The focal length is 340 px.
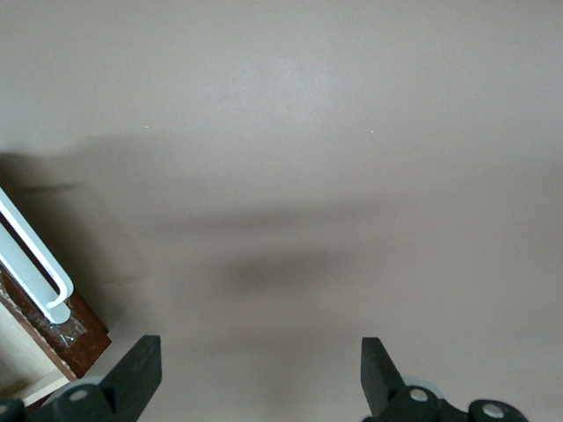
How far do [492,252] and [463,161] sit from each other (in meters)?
0.16

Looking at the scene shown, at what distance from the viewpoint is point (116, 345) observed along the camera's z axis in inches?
23.36

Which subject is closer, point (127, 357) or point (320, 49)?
point (127, 357)

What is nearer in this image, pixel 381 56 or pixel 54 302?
pixel 54 302

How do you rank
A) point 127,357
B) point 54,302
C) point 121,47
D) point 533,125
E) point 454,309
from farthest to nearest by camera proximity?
1. point 454,309
2. point 533,125
3. point 121,47
4. point 54,302
5. point 127,357

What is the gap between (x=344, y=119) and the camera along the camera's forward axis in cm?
50.4

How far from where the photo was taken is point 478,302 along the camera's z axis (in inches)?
22.92

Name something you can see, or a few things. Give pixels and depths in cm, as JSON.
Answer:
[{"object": "bar", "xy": [46, 258], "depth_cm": 39.7}]

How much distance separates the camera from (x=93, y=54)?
0.48 meters

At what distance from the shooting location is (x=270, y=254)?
0.56m

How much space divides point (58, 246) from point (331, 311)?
461 mm

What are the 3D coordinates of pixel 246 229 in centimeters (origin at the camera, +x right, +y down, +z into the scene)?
(-5.9, 2.1, 54.5)

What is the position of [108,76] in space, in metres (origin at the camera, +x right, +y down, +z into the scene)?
(-0.252, -0.199, 0.486)

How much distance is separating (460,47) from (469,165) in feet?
0.56

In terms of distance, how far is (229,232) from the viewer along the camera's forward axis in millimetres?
546

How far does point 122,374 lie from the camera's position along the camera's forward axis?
0.376ft

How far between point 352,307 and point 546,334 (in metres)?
0.35

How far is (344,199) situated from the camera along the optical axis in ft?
1.75
